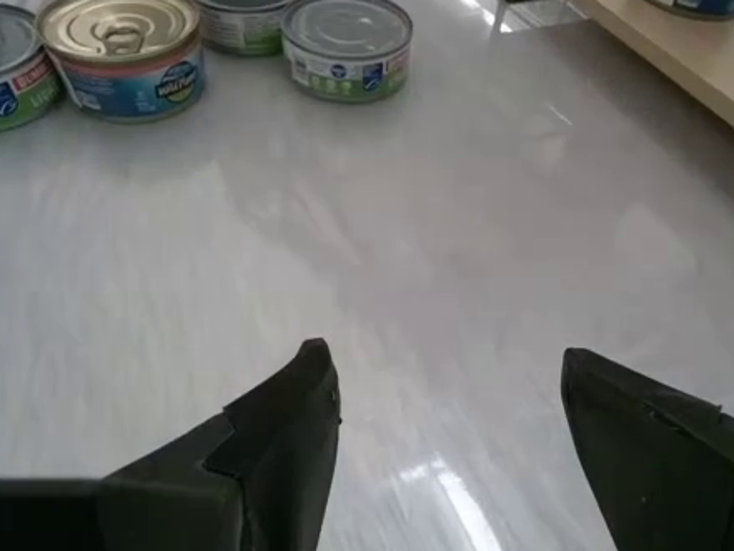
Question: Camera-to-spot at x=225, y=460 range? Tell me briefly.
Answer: Approximately 6.4 cm.

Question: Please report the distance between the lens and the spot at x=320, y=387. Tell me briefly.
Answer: 8.8 cm, roughly.

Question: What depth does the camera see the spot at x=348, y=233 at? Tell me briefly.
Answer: Close to 28.2 cm.

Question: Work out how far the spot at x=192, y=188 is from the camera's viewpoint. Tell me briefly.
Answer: I'd estimate 29.9 cm.

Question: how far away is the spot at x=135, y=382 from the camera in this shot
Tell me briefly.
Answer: That's 22.8 cm.

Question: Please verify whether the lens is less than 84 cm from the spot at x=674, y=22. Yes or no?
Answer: Yes

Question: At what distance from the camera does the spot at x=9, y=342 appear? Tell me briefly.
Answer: Close to 23.8 cm.

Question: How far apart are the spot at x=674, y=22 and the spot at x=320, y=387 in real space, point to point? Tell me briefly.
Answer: 38.5 cm

